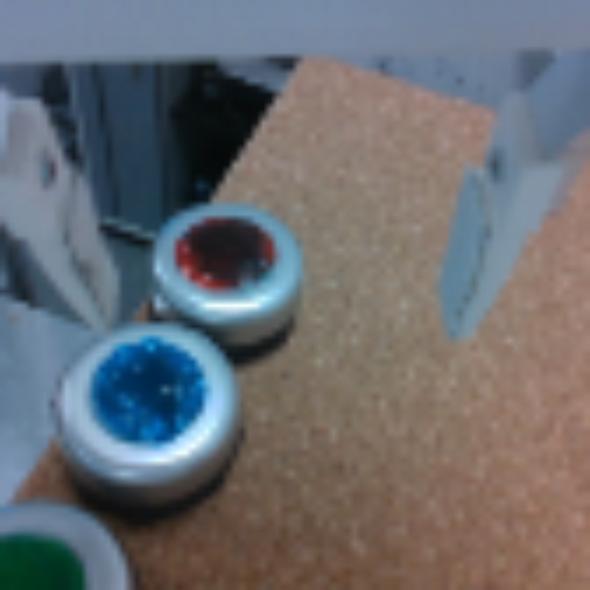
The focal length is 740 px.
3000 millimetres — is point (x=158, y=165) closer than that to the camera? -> Yes.
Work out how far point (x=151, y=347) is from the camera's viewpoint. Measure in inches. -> Looks like 11.1 inches.
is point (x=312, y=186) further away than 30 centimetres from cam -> Yes.
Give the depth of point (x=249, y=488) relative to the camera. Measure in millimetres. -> Around 298 millimetres.
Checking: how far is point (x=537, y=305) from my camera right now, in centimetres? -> It's 37.1 centimetres away.
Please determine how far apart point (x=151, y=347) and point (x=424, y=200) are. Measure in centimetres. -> I'd say 19.3 centimetres.
